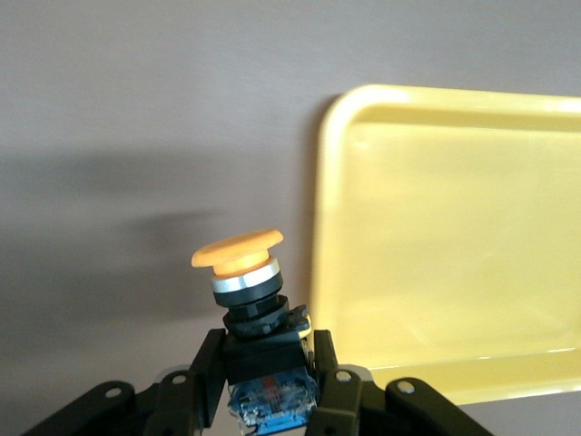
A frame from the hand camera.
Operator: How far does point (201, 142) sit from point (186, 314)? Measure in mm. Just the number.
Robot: 131
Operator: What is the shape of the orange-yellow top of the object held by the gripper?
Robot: Round
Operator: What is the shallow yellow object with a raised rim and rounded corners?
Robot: It is a tray.
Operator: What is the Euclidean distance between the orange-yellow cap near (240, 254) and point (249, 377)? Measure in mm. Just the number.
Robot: 47
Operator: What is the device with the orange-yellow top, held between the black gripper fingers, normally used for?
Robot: It is normally pressed by hand to control electrical equipment.
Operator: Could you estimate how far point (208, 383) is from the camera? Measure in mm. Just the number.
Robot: 124
